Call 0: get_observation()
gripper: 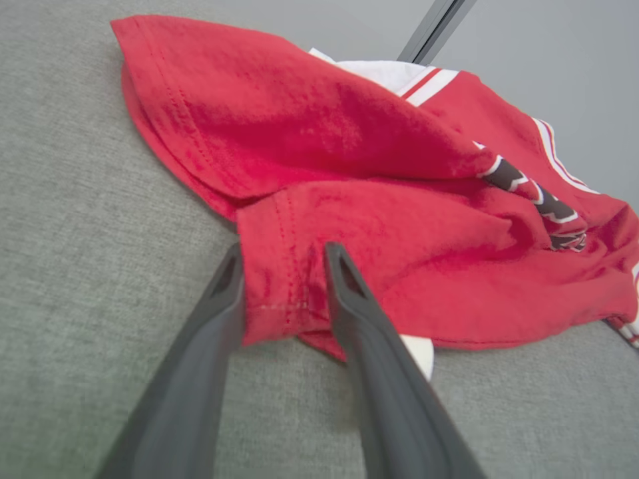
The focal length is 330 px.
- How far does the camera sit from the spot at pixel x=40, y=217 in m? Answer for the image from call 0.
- 0.102 meters
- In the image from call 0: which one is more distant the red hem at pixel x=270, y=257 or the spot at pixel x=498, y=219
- the spot at pixel x=498, y=219
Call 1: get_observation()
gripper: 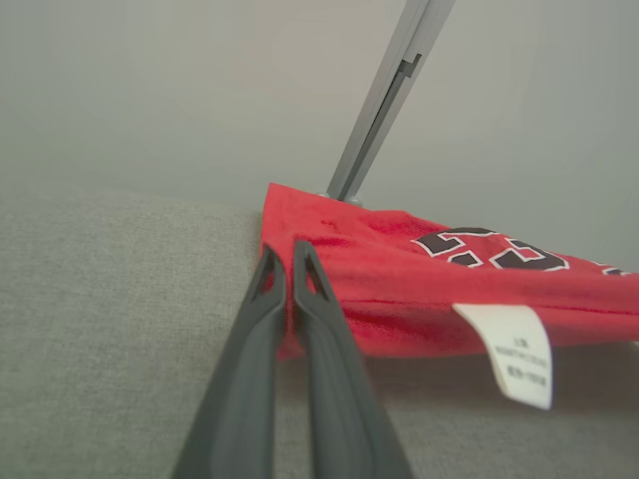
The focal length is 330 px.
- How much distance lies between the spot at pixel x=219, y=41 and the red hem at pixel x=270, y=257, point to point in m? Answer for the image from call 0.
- 0.110 meters
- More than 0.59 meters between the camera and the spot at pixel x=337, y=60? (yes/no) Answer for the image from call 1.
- no
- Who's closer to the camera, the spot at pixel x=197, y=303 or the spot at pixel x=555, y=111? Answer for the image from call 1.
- the spot at pixel x=197, y=303
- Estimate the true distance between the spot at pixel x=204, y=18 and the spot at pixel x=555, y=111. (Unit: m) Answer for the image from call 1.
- 0.587 meters
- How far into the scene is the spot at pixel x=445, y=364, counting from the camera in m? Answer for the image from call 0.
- 0.147 meters
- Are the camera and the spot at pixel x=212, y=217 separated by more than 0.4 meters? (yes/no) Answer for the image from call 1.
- no
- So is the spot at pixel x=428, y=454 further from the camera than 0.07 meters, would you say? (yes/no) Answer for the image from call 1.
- yes
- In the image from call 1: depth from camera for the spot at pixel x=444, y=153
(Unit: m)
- 0.600 meters
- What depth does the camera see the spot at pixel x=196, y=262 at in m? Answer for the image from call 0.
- 0.119 meters
